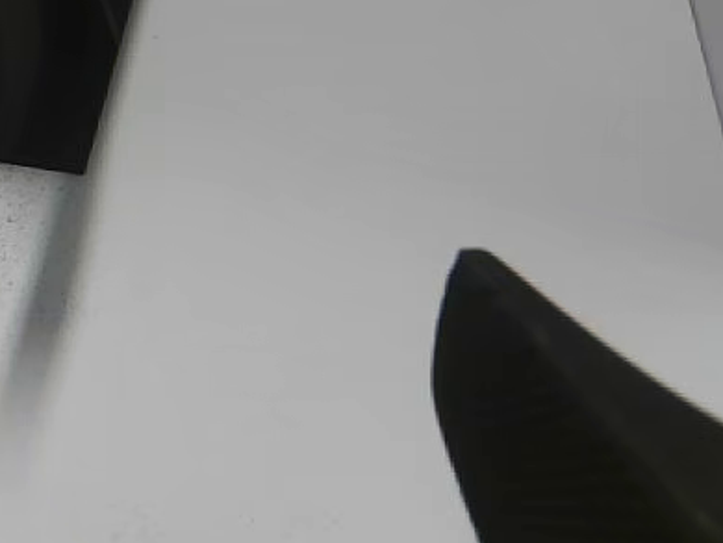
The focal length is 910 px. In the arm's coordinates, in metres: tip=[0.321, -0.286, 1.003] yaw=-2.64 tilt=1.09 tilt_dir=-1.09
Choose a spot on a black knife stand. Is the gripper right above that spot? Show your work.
Black knife stand: pixel (38, 6)
Going straight down, the gripper lands: below the picture
Gap right in the picture ≈ -0.068 m
Gap up in the picture ≈ 0.238 m
Picture right, in the arm's axes = (cos(yaw), sin(yaw)) = (cos(-2.64), sin(-2.64)) = (-0.877, -0.481)
Picture up, in the arm's axes = (-sin(yaw), cos(yaw)) = (0.481, -0.877)
Move = gap right × picture right + gap up × picture up = -0.068 × (-0.877, -0.481) + 0.238 × (0.481, -0.877) = (0.174, -0.176) m
Target = tip + move = (0.321, -0.286) + (0.174, -0.176) = (0.495, -0.462) m
Distance to move = √(0.174² + (-0.176)²) = 0.247 m
Lined up (within 0.02 m)? 0.247 ≥ 0.02, so no
